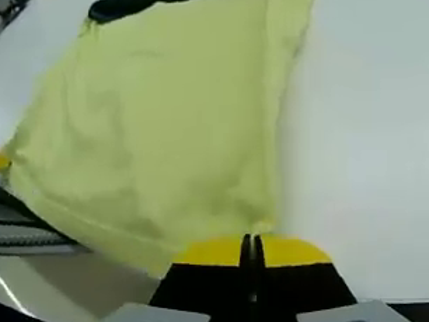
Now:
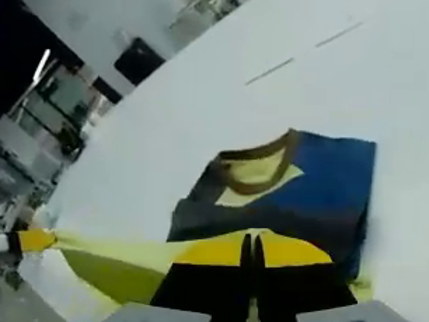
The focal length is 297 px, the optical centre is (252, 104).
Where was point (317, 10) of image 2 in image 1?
out of view
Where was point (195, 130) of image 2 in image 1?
out of view
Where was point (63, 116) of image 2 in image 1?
out of view
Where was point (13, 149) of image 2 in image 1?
out of view
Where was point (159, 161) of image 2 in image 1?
out of view
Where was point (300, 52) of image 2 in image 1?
out of view
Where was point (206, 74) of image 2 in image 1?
out of view
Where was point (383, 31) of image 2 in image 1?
out of view
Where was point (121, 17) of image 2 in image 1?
out of view
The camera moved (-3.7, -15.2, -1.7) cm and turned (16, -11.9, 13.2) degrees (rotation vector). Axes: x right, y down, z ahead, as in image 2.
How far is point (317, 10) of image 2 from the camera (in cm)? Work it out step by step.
In image 1: out of view, so can't triangulate
Estimated depth ≈ 63.6 cm
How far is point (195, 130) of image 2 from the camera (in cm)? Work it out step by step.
In image 1: out of view, so can't triangulate
Estimated depth ≈ 64.7 cm
